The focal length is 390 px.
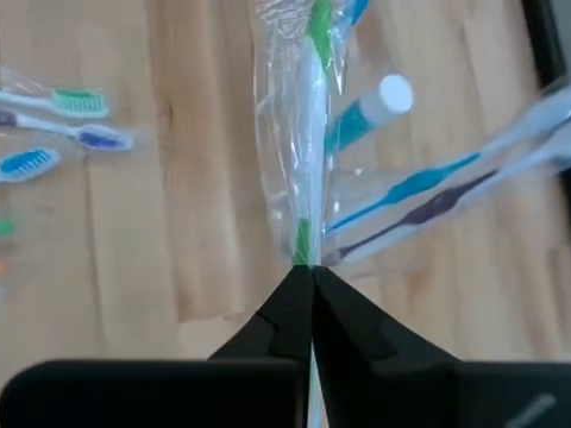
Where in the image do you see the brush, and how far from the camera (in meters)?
(303,156), 0.111 meters

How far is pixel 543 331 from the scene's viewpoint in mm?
365

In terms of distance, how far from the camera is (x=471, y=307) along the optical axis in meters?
0.34

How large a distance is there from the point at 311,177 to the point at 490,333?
1.013ft

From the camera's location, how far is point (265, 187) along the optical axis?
278 millimetres

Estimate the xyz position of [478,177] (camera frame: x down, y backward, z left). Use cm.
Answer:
(-1.8, -19.5, -9.7)

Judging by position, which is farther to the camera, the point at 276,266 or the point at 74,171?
the point at 276,266

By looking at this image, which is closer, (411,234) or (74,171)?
(74,171)

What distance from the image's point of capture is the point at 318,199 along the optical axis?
0.367 ft

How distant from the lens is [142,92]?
255mm

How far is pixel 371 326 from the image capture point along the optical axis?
7.0 centimetres

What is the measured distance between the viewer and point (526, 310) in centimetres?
36.1

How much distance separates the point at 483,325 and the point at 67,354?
0.32 metres

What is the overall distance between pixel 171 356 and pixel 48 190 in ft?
0.41

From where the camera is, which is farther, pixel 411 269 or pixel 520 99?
pixel 520 99

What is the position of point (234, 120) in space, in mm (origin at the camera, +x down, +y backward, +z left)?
(-68, -277, 37)

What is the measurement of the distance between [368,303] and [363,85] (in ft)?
0.93

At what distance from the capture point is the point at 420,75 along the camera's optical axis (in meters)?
0.35
